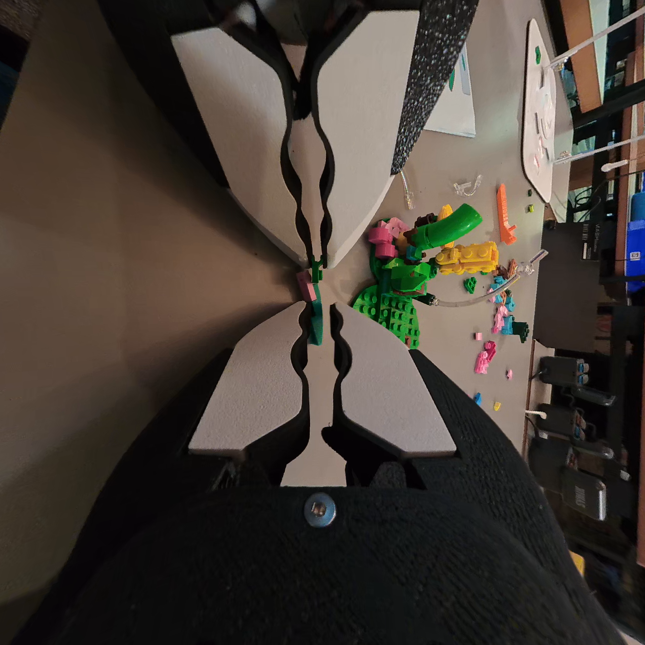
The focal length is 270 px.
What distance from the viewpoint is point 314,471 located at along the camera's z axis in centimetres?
15.4

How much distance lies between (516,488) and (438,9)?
114mm

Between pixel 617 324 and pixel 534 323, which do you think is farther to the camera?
pixel 617 324

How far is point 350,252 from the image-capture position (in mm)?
167

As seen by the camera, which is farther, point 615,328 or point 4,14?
point 615,328

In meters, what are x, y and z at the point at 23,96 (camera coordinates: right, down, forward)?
(-0.087, -0.066, 0.079)

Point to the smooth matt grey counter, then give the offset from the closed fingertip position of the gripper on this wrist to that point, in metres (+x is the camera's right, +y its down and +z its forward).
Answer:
(454, 366), offset (0.128, 0.051, 0.118)

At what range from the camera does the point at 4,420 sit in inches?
3.08

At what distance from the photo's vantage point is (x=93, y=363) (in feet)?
0.30

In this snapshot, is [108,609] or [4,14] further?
[4,14]

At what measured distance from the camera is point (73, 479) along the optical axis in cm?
8.8

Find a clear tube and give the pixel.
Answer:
(470,300)

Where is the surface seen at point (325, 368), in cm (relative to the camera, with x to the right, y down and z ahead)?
(0.2, 2.7, 15.7)

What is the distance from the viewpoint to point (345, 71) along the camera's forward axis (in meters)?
0.08

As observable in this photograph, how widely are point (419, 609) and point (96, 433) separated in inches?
4.12

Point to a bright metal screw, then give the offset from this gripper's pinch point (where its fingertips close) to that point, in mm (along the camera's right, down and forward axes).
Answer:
(320,511), offset (0, 45, -92)

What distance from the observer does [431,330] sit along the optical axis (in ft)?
0.76

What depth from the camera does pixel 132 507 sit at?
54 mm

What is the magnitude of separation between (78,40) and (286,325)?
11.3cm

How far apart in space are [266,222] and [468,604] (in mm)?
119
